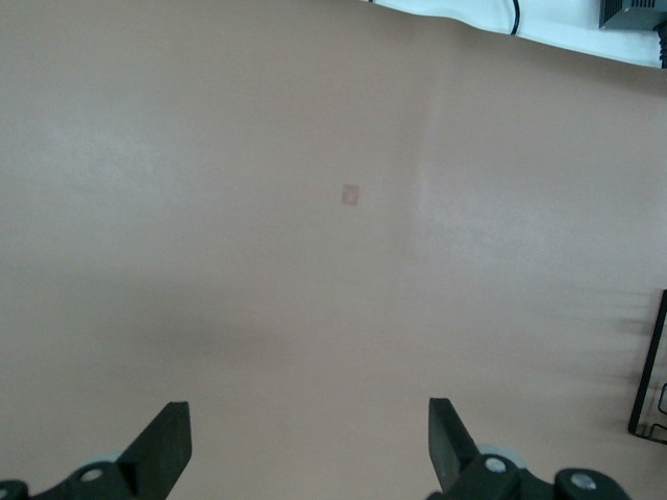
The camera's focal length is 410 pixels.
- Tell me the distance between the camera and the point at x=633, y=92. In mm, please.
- 596 mm.
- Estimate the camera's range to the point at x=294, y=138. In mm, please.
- 589 mm.
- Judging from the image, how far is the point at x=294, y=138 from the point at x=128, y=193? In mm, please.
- 254 mm.
